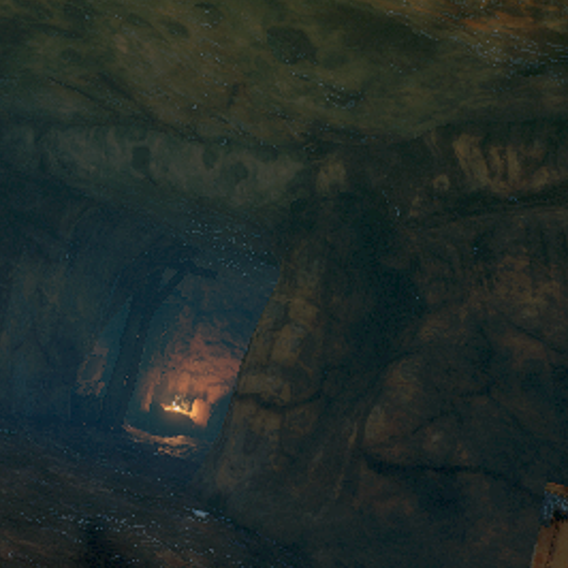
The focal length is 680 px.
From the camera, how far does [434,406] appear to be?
8.56 meters

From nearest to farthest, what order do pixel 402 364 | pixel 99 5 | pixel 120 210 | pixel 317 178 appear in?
pixel 99 5
pixel 402 364
pixel 317 178
pixel 120 210

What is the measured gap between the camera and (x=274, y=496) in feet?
28.8

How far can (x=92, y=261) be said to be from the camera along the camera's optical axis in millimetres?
14233

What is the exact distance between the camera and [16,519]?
5.92m

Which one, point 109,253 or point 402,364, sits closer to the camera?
point 402,364

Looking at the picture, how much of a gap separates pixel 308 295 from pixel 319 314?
0.99 ft

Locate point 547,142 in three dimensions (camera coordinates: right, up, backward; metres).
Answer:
(2.60, 1.39, -7.49)

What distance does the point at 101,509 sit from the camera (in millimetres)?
7474

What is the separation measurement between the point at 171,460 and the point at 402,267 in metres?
5.84

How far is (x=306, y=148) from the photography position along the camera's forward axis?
9372 millimetres

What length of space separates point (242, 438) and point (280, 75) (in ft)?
15.5

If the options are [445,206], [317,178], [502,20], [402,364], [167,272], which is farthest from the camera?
[167,272]

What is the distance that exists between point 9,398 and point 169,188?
16.2ft

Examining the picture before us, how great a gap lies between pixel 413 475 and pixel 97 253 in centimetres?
855

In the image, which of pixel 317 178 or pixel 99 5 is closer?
pixel 99 5

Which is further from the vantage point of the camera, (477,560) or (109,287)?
(109,287)

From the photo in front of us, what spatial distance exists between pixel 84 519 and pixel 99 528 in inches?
10.5

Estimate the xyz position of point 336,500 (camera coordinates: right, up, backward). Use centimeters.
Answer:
(63, -278, -867)

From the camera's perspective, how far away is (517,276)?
8625 mm

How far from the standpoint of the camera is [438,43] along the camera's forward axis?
6.20 m

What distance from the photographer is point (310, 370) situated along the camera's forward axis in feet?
30.4

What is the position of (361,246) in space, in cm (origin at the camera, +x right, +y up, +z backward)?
(100, 47, -964)
